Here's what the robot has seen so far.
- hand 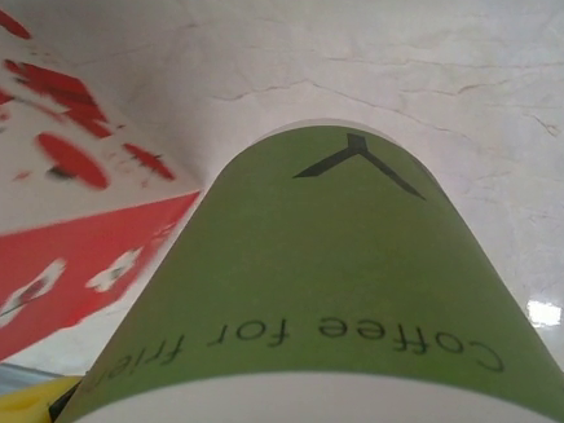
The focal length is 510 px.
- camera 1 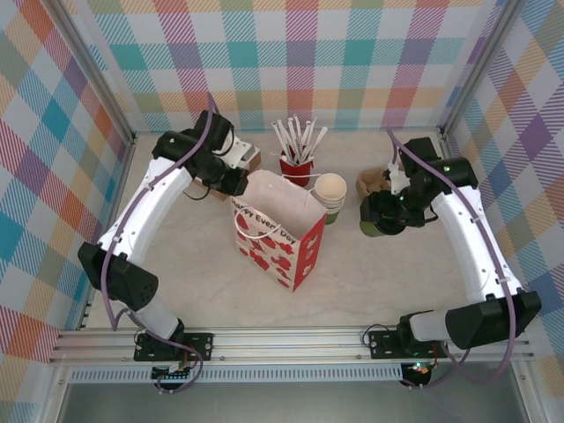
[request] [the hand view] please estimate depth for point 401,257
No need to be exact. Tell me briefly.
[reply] Measured from the camera, point 401,257 is 72 mm away.
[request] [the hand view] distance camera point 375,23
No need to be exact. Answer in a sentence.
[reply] Seen from the camera, point 375,23 lies at a depth of 290 mm.
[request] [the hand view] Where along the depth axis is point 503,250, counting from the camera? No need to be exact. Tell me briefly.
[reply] The z-distance from the camera to point 503,250 is 296 mm.
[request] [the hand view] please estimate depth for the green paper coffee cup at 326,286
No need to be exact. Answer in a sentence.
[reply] The distance between the lens and the green paper coffee cup at 326,286 is 65 mm.
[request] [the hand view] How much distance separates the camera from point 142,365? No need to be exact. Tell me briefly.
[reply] The distance from the camera to point 142,365 is 61 mm.
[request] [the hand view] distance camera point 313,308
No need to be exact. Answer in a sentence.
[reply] Seen from the camera, point 313,308 lies at a depth of 62 mm.
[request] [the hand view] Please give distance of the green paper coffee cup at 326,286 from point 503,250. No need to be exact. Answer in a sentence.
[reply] Measured in 3D, the distance from the green paper coffee cup at 326,286 to point 503,250 is 264 mm.
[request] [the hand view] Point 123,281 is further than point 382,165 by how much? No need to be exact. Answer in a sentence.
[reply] With point 382,165 set to zero depth, point 123,281 sits at 248 mm.
